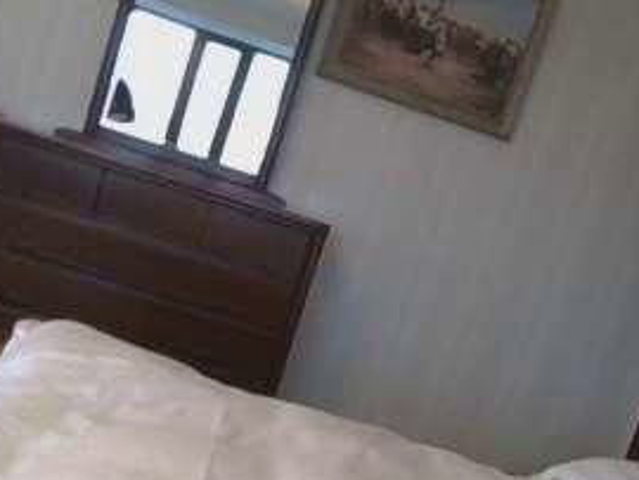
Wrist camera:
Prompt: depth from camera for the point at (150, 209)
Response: 3.17 m.

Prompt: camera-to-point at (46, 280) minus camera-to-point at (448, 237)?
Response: -0.56 m.

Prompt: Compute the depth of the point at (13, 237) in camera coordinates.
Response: 3.14 m.

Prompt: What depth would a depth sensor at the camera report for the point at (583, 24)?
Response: 3.69 m.

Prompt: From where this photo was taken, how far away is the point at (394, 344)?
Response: 3.74 m.

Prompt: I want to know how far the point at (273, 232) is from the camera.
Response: 3.20 m.

